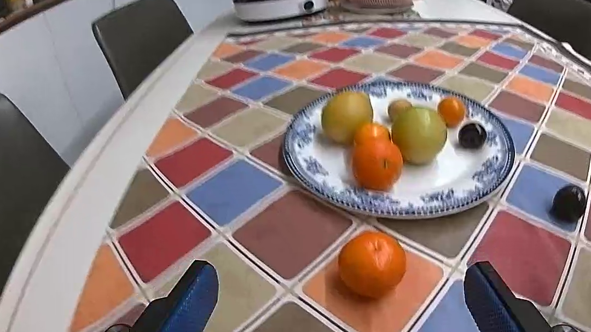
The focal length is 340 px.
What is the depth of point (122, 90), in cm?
66.2
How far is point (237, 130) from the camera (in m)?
0.362
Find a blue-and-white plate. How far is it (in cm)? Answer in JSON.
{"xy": [487, 179], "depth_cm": 25.7}
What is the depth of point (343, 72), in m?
0.467
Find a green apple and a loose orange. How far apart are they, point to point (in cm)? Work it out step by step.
Green apple: at (419, 135), depth ≈ 26.6 cm
Loose orange: at (372, 264), depth ≈ 18.1 cm
Difference in the image plane ≈ 9.2 cm
Depth difference = 26.6 - 18.1 = 8.5 cm
Distance = √(difference in the image plane² + depth difference²) = √(9.2² + 8.5²) = 12.5 cm
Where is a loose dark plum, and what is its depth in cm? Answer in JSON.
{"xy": [569, 202], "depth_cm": 22.0}
